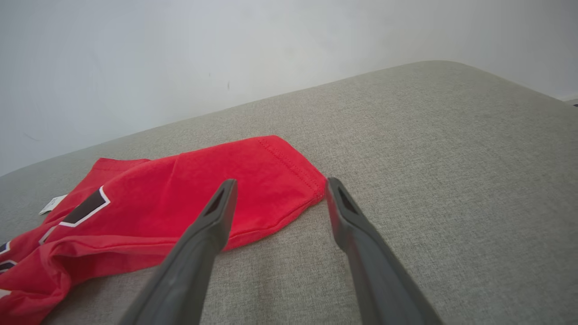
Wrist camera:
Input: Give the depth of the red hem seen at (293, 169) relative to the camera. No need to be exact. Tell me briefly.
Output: The distance between the lens and the red hem seen at (293, 169) is 0.18 meters.
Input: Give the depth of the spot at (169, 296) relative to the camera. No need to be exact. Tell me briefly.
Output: The distance between the lens and the spot at (169, 296) is 0.06 meters.
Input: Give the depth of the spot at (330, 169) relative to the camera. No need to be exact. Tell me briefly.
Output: The distance between the lens and the spot at (330, 169) is 0.20 meters.
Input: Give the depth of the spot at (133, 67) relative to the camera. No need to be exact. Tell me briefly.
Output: The distance between the lens and the spot at (133, 67) is 0.48 meters.
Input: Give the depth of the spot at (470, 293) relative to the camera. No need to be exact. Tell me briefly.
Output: The distance between the lens and the spot at (470, 293) is 0.11 meters.
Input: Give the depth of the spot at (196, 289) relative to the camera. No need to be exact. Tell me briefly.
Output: The distance between the lens and the spot at (196, 289) is 0.06 meters.
